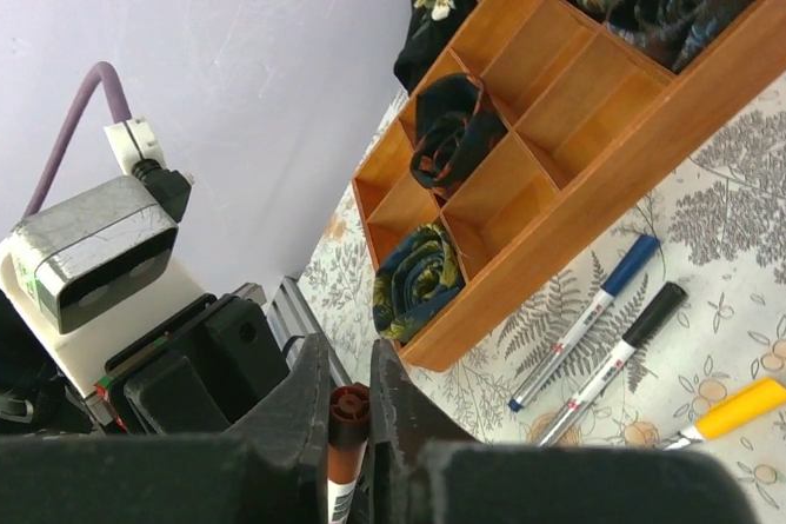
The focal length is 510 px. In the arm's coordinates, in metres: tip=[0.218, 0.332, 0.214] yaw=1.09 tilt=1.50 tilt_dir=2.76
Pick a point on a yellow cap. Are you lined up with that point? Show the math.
Yellow cap: pixel (765, 395)
Spot straight below the gripper: (707, 456)
Gap right in the image ≈ 0.036 m
Gap up in the image ≈ 0.019 m
Image right, in the arm's axes = (cos(yaw), sin(yaw)) = (cos(1.09), sin(1.09)) = (0.462, 0.887)
Image up, in the arm's axes = (-sin(yaw), cos(yaw)) = (-0.887, 0.462)
Move = gap right · image right + gap up · image up = 0.036 · (0.462, 0.887) + 0.019 · (-0.887, 0.462) = (0.000, 0.041) m
Goal = tip + move = (0.218, 0.332) + (0.000, 0.041) = (0.218, 0.373) m
Distance to move = √(0.000² + 0.041²) = 0.041 m
Lined up (within 0.02 m)? 0.041 ≥ 0.02, so no
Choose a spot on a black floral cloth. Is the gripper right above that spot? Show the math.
Black floral cloth: pixel (471, 134)
Spot straight below the gripper: (707, 456)
Gap right in the image ≈ -0.051 m
Gap up in the image ≈ 0.235 m
Image right, in the arm's axes = (cos(yaw), sin(yaw)) = (cos(1.09), sin(1.09)) = (0.462, 0.887)
Image up, in the arm's axes = (-sin(yaw), cos(yaw)) = (-0.887, 0.462)
Move = gap right · image right + gap up · image up = -0.051 · (0.462, 0.887) + 0.235 · (-0.887, 0.462) = (-0.232, 0.063) m
Goal = tip + move = (0.218, 0.332) + (-0.232, 0.063) = (-0.014, 0.395) m
Distance to move = √((-0.232)² + 0.063²) = 0.240 m
Lined up (within 0.02 m)? 0.240 ≥ 0.02, so no
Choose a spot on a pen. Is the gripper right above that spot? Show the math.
Pen: pixel (640, 252)
Spot straight below the gripper: (707, 456)
Gap right in the image ≈ 0.008 m (measured in the arm's xy plane; from this camera angle, the point appears left of the landing spot)
Gap up in the image ≈ 0.117 m
Image right, in the arm's axes = (cos(yaw), sin(yaw)) = (cos(1.09), sin(1.09)) = (0.462, 0.887)
Image up, in the arm's axes = (-sin(yaw), cos(yaw)) = (-0.887, 0.462)
Move = gap right · image right + gap up · image up = 0.008 · (0.462, 0.887) + 0.117 · (-0.887, 0.462) = (-0.100, 0.061) m
Goal = tip + move = (0.218, 0.332) + (-0.100, 0.061) = (0.118, 0.393) m
Distance to move = √((-0.100)² + 0.061²) = 0.117 m
Lined up (within 0.02 m)? 0.117 ≥ 0.02, so no
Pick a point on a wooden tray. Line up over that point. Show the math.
Wooden tray: pixel (610, 118)
Spot straight below the gripper: (707, 456)
Gap right in the image ≈ 0.018 m (measured in the arm's xy plane; from this camera angle, the point appears left of the landing spot)
Gap up in the image ≈ 0.232 m
Image right, in the arm's axes = (cos(yaw), sin(yaw)) = (cos(1.09), sin(1.09)) = (0.462, 0.887)
Image up, in the arm's axes = (-sin(yaw), cos(yaw)) = (-0.887, 0.462)
Move = gap right · image right + gap up · image up = 0.018 · (0.462, 0.887) + 0.232 · (-0.887, 0.462) = (-0.197, 0.123) m
Goal = tip + move = (0.218, 0.332) + (-0.197, 0.123) = (0.021, 0.455) m
Distance to move = √((-0.197)² + 0.123²) = 0.232 m
Lined up already (within 0.02 m)? 0.232 ≥ 0.02, so no
